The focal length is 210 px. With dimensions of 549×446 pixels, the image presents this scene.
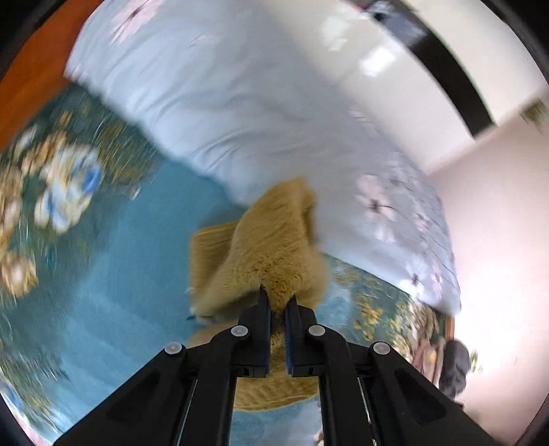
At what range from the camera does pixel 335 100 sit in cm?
77.9

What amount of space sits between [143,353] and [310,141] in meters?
0.615

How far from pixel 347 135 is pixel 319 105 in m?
0.150

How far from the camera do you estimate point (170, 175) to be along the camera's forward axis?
1.284ft

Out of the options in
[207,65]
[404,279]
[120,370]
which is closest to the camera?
[120,370]

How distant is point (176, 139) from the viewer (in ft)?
1.107

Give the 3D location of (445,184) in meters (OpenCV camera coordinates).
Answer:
(1.197, -0.334, 1.068)

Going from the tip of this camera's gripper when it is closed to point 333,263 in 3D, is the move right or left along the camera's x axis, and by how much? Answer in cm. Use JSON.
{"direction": "right", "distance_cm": 14.9}

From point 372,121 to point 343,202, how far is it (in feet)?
2.479

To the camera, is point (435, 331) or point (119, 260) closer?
point (119, 260)

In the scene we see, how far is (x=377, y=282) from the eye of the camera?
0.555 metres

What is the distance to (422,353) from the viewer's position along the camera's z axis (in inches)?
22.17

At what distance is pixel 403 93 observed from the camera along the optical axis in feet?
2.675

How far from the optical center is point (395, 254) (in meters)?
0.567

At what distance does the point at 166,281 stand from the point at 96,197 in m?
0.226

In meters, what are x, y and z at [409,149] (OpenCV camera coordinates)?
(0.879, -0.538, 1.074)

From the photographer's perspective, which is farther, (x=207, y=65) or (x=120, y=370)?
(x=207, y=65)

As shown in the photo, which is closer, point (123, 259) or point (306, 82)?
point (123, 259)

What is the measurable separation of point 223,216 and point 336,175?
0.319 metres

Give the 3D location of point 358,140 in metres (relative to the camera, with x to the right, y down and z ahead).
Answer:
(0.325, -0.348, 0.700)

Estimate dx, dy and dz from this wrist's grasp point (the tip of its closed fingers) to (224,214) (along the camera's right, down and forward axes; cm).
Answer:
(-9.8, -7.2, 28.6)

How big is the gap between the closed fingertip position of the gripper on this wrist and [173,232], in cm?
29.7

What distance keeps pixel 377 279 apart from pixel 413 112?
3.417 ft

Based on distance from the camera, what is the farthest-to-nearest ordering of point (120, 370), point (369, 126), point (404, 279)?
point (369, 126) → point (404, 279) → point (120, 370)

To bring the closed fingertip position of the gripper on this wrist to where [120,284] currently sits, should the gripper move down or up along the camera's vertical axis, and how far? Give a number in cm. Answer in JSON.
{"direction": "down", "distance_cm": 5.5}

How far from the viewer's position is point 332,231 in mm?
473

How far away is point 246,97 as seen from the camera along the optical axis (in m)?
0.454
